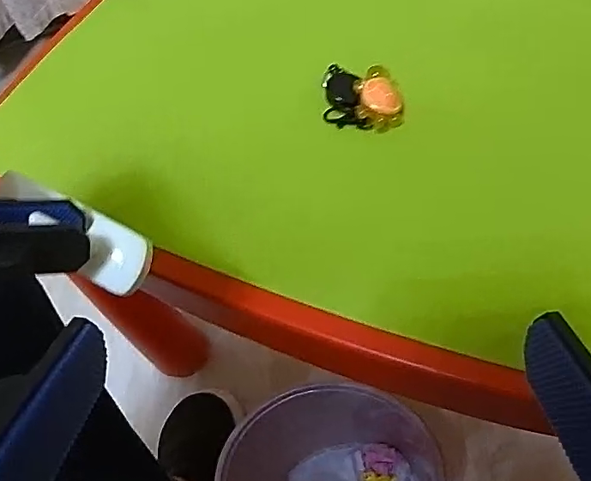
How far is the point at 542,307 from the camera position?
215 millimetres

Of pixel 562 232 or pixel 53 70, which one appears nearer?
pixel 562 232

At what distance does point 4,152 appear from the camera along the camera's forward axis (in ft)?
1.208

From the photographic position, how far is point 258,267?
0.262 m

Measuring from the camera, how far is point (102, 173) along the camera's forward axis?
0.325 metres

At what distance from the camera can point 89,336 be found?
105 millimetres

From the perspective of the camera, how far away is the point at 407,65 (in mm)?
317

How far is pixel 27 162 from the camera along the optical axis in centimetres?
35.4

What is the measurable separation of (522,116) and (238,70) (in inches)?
7.57

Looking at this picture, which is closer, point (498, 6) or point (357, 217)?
point (357, 217)

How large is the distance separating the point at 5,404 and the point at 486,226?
22.1cm

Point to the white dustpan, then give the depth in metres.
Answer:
[119, 258], 0.179 metres

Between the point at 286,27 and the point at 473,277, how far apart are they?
238 millimetres

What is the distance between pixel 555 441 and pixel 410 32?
1.739ft

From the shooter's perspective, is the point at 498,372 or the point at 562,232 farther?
the point at 562,232

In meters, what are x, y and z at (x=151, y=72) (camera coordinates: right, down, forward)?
(-0.110, -0.125, 0.375)

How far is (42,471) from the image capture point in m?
0.082

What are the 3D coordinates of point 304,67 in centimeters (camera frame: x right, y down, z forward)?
(0.6, -11.4, 33.7)
